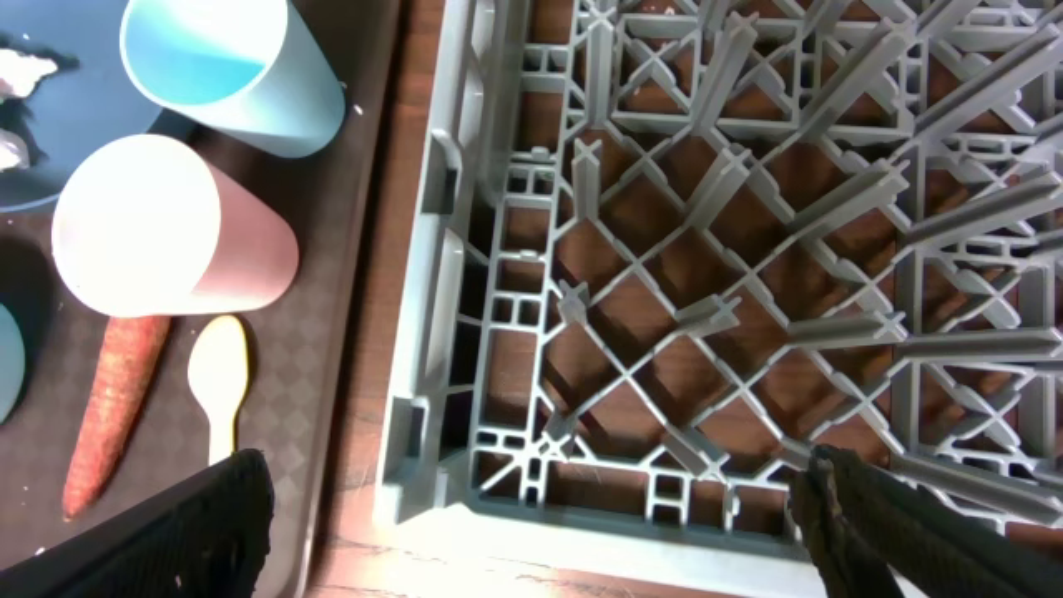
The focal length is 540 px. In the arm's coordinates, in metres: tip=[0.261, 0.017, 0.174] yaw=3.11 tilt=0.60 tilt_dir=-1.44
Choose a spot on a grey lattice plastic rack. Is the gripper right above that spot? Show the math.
Grey lattice plastic rack: at (440, 462)
Spot straight below the gripper: (566, 424)
Gap right in the image ≈ -0.052 m
Gap up in the image ≈ -0.015 m
Image right, in the arm's axes = (cos(yaw), sin(yaw)) = (cos(3.11), sin(3.11)) = (-1.000, 0.032)
Image up, in the arm's axes = (-sin(yaw), cos(yaw)) = (-0.032, -1.000)
Move = gap right * image right + gap up * image up = -0.052 * (-1.000, 0.032) + (-0.015) * (-0.032, -1.000) = (0.052, 0.013) m
New position = tip + move = (0.261, 0.017) + (0.052, 0.013) = (0.313, 0.030) m
Distance to move = sqrt(0.052^2 + 0.013^2) = 0.054 m
Lined up (within 0.02 m)? 0.054 >= 0.02, so no
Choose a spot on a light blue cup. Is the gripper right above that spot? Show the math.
Light blue cup: at (223, 58)
Spot straight below the gripper: (566, 424)
Gap right in the image ≈ -0.169 m
Gap up in the image ≈ 0.180 m
Image right, in the arm's axes = (cos(yaw), sin(yaw)) = (cos(3.11), sin(3.11)) = (-1.000, 0.032)
Image up, in the arm's axes = (-sin(yaw), cos(yaw)) = (-0.032, -1.000)
Move = gap right * image right + gap up * image up = -0.169 * (-1.000, 0.032) + 0.180 * (-0.032, -1.000) = (0.163, -0.185) m
New position = tip + move = (0.261, 0.017) + (0.163, -0.185) = (0.424, -0.168) m
Distance to move = sqrt(0.163^2 + (-0.185)^2) = 0.247 m
Lined up (within 0.02 m)? 0.247 >= 0.02, so no
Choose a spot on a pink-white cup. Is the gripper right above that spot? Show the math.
Pink-white cup: at (171, 246)
Spot straight below the gripper: (566, 424)
Gap right in the image ≈ -0.158 m
Gap up in the image ≈ 0.074 m
Image right, in the arm's axes = (cos(yaw), sin(yaw)) = (cos(3.11), sin(3.11)) = (-1.000, 0.032)
Image up, in the arm's axes = (-sin(yaw), cos(yaw)) = (-0.032, -1.000)
Move = gap right * image right + gap up * image up = -0.158 * (-1.000, 0.032) + 0.074 * (-0.032, -1.000) = (0.156, -0.079) m
New position = tip + move = (0.261, 0.017) + (0.156, -0.079) = (0.417, -0.062) m
Distance to move = sqrt(0.156^2 + (-0.079)^2) = 0.175 m
Lined up (within 0.02 m)? 0.175 >= 0.02, so no
